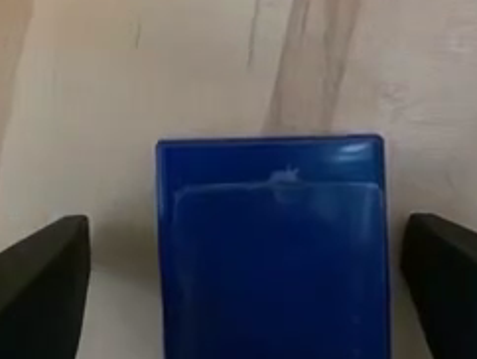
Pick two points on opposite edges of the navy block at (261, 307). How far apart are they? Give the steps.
Actual size ~ 3.1 cm
Edge pixels: (162, 310), (388, 304)
Size in pixels = sqrt((388 - 162)**2 + (310 - 304)**2) = 226 px
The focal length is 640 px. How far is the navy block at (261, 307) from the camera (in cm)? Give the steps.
Depth = focal length * actual size / size in pixels = 640 * 3.1 / 226 = 8.8 cm
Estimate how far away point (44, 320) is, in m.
0.082
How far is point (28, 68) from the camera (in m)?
0.104
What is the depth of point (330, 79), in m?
0.103
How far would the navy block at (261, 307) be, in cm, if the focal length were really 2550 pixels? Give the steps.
Depth = focal length * actual size / size in pixels = 2550 * 3.1 / 226 = 35.0 cm
